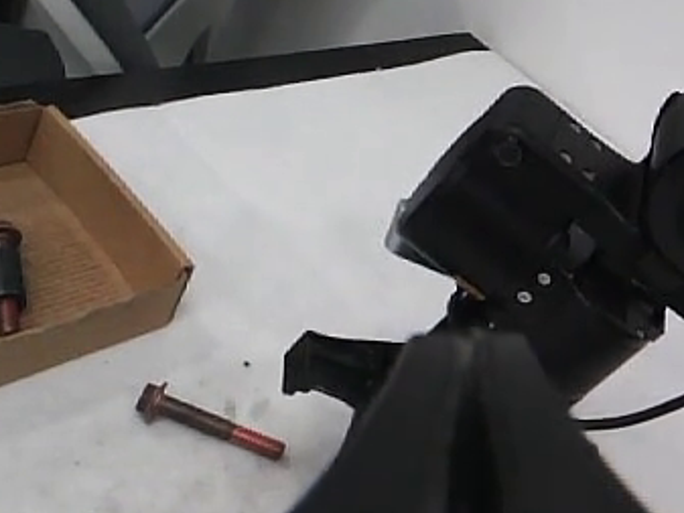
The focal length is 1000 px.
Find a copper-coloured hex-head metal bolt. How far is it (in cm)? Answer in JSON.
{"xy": [157, 404], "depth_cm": 48.2}
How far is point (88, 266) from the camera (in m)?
0.552
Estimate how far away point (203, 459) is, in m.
0.480
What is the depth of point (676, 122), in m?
0.371
